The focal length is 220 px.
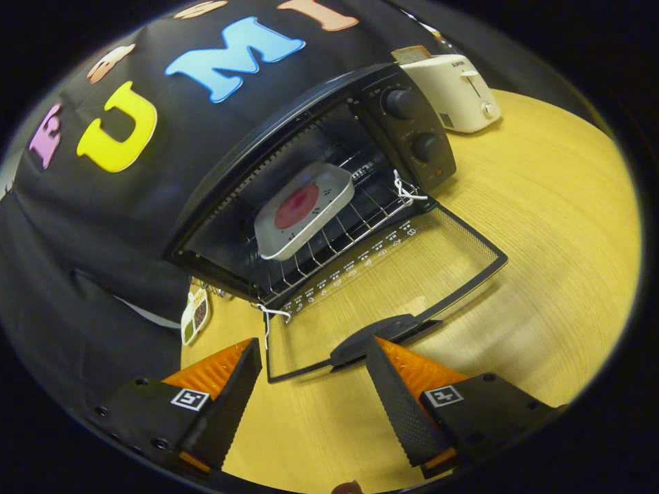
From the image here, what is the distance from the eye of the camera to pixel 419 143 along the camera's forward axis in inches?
7.41

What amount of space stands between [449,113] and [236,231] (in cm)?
40.7

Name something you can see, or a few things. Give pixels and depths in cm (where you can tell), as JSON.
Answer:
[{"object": "light grey rounded-square tray", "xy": [303, 213]}, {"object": "small multi-coloured card", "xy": [195, 315], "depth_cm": 46.6}, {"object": "wire rack", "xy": [344, 236]}]

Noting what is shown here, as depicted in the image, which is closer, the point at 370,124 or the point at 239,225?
the point at 370,124

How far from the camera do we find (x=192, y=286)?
0.625m

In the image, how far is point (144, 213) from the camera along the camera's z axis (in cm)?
53.8

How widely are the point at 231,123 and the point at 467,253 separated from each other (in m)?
0.651

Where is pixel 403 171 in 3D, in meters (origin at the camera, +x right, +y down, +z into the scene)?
(0.079, -0.091, 0.217)

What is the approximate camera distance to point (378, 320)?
0.709 ft

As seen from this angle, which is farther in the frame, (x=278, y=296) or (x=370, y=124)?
(x=278, y=296)

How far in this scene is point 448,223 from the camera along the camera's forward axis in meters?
0.226

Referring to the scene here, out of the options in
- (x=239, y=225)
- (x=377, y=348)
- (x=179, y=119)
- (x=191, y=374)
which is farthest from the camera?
(x=179, y=119)

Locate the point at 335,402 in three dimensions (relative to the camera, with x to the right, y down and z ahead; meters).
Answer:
(0.009, 0.187, 0.183)

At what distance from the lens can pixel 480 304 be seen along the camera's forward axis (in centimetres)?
16.3

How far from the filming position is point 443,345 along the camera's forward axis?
0.163 meters

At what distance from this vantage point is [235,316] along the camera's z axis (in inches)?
14.84

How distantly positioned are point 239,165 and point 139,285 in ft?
2.885

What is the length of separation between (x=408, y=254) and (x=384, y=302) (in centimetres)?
6.6
